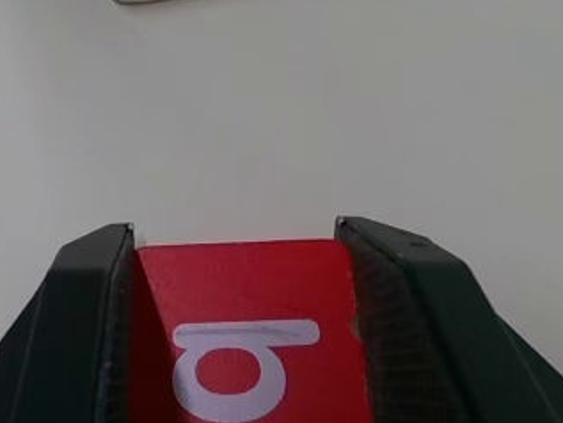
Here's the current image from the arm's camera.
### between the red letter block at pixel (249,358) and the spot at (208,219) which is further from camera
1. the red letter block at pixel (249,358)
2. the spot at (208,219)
2

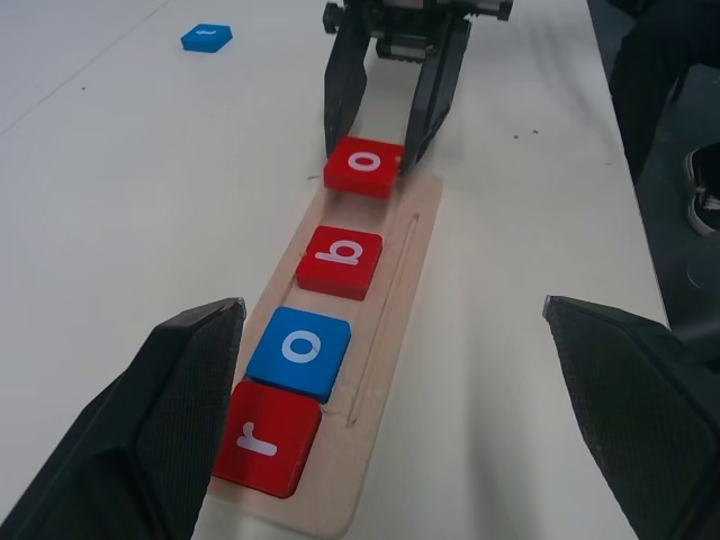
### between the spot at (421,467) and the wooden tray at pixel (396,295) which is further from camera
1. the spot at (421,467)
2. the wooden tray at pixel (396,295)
2

